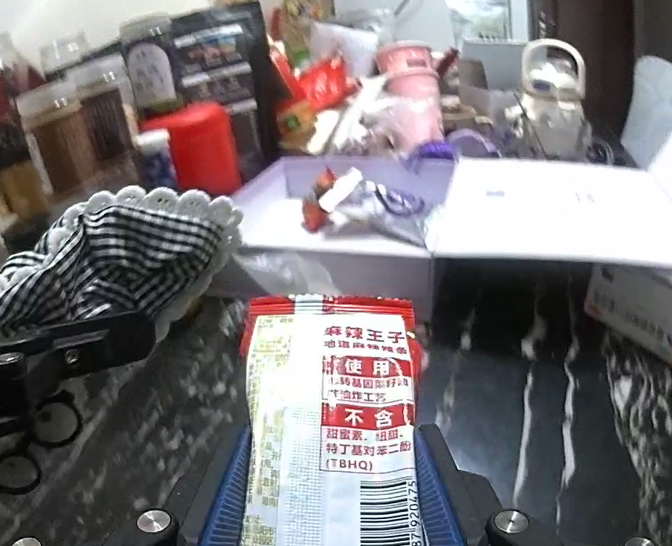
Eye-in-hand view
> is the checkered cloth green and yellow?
no, it's black and white
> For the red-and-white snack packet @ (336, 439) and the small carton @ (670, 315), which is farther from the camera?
Measured from the camera, the farther of the red-and-white snack packet @ (336, 439) and the small carton @ (670, 315) is the small carton.
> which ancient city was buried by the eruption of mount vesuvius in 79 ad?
pompeii
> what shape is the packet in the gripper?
a flat rectangle
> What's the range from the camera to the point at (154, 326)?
From where the picture was taken, the point at (154, 326) is about 15.3 centimeters away.
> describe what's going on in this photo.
a gripper with blue pads is holding a snack packet with chinese text and a barcode over a dark, white-veined surface. behind it there's an open pale box with a few things inside, and a checkered cloth with a scalloped white edge sits to the left. the background is cluttered with jars, pink containers and bags.
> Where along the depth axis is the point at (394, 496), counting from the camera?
The distance from the camera to the point at (394, 496) is 10.1 centimeters.
